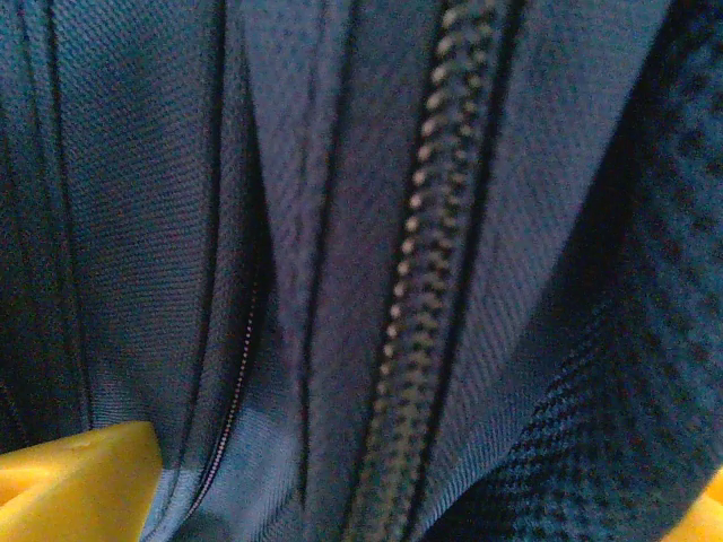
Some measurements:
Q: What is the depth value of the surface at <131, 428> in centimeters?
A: 8.6 cm
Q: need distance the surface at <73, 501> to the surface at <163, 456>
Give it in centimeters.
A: 2.7 cm
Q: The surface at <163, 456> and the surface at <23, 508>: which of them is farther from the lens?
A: The surface at <163, 456>
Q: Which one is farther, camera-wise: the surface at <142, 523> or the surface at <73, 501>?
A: The surface at <142, 523>
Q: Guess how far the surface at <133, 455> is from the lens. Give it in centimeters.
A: 8.5 cm
